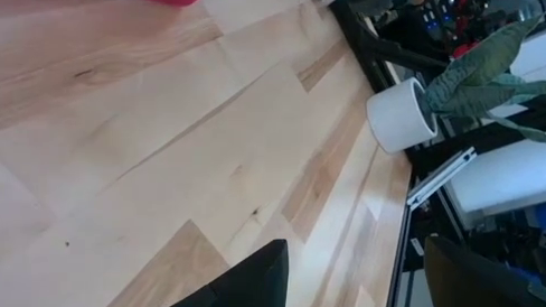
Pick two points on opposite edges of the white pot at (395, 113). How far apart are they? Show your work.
Real size ≈ 9.2 cm
Edge pixels: (388, 89), (413, 145)
Size in pixels = √((413 - 388)² + (145 - 89)²) = 61 px
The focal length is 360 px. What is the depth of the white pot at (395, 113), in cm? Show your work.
Depth = focal length × real size / size in pixels = 360 × 9.2 / 61 = 54.3 cm
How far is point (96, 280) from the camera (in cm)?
17.1
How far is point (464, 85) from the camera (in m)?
0.497
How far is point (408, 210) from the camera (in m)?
0.581
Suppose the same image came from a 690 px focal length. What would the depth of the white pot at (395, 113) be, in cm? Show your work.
Depth = focal length × real size / size in pixels = 690 × 9.2 / 61 = 104.1 cm
